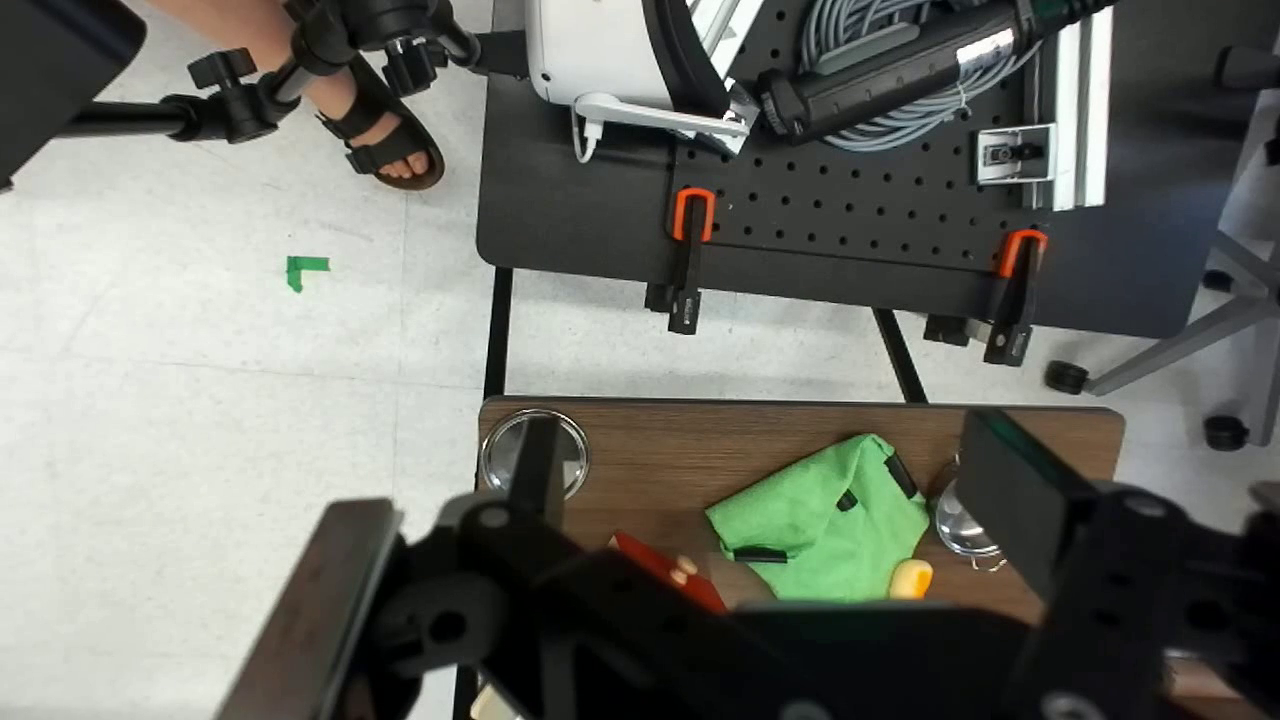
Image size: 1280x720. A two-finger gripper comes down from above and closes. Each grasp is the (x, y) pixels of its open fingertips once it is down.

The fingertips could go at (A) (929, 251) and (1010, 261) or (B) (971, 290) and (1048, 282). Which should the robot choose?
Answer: B

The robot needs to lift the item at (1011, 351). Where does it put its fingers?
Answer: [[966, 302], [1046, 311]]

